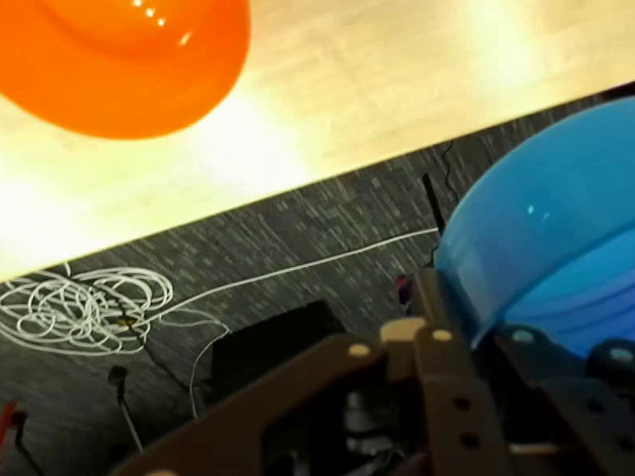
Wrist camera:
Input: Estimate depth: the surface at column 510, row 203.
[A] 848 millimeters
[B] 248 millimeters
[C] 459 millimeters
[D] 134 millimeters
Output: D
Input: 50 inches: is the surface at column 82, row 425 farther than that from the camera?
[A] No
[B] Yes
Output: B
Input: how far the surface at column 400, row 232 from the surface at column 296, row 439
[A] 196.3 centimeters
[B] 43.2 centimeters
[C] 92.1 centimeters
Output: A
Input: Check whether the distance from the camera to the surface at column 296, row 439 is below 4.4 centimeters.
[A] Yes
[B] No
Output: B
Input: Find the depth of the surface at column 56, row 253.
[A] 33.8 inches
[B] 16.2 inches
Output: B
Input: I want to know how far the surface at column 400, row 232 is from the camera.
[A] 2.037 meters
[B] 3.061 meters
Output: A
